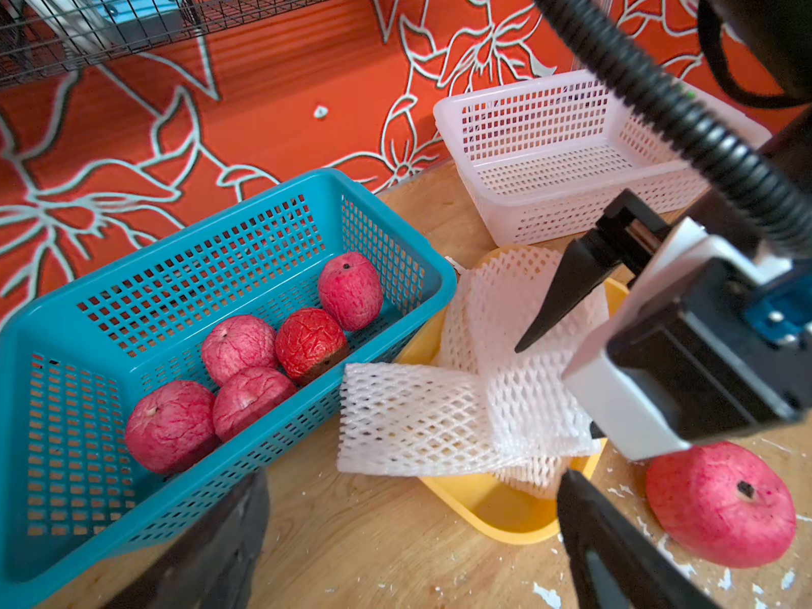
The horizontal and vertical correction to target the yellow tray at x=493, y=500 is 6.6 cm to the right and 17.9 cm down.
Seen from the hand camera, aiming at the blue basket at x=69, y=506 calls for a shift down.
The distance between the lens and the blue basket is 24.6 cm.
To bring the tool in line with the blue basket, nudge it left.
